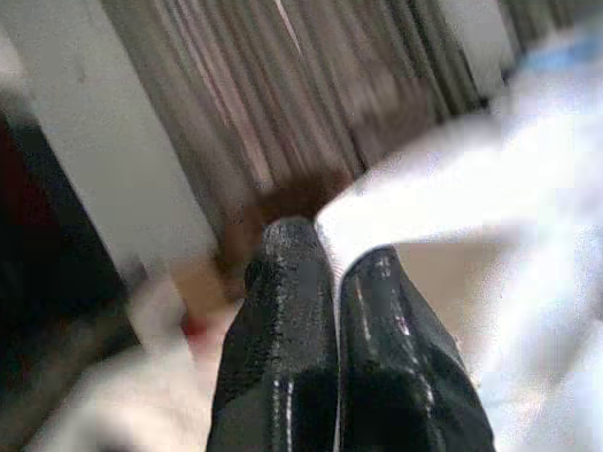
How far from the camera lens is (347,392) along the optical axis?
0.215 ft

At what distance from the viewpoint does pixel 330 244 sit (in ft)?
0.275

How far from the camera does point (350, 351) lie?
6.6 cm

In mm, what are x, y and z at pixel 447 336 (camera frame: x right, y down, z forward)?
(21, 16, 69)

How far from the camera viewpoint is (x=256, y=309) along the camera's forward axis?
7.0 cm

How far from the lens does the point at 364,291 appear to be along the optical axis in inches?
2.79

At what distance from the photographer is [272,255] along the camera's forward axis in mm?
79

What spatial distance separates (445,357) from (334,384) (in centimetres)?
1.5

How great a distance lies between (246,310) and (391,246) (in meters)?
0.027

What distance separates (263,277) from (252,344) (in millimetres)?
13

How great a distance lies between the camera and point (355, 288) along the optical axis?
0.237ft

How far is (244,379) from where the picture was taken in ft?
0.202

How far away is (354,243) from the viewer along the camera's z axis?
0.269 feet

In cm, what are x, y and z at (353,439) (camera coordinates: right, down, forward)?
(0.7, 3.0, 6.6)

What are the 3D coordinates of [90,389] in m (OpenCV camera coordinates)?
(-0.397, 0.308, 0.871)
